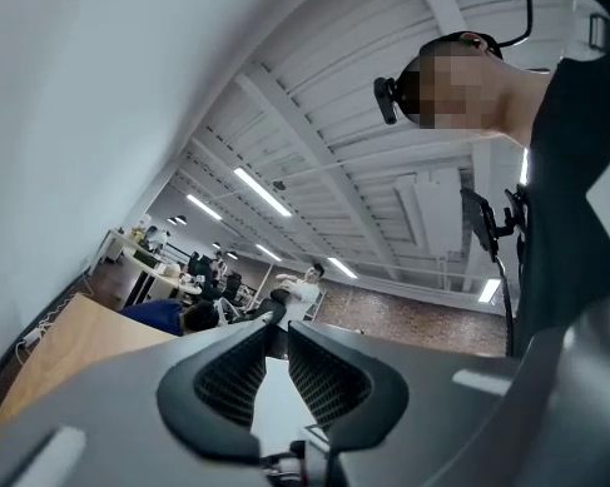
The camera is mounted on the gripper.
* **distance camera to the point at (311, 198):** 372.6 cm
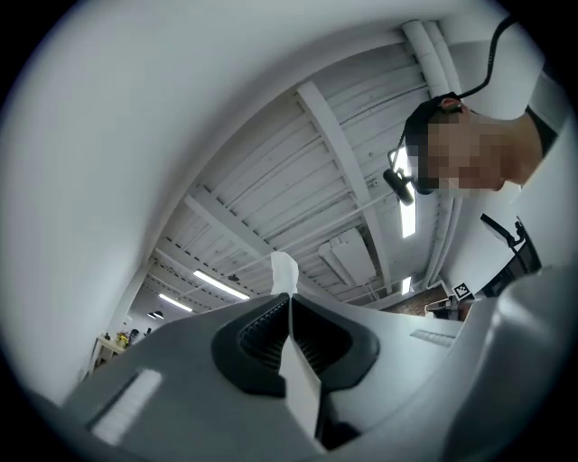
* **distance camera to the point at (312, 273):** 318.2 cm
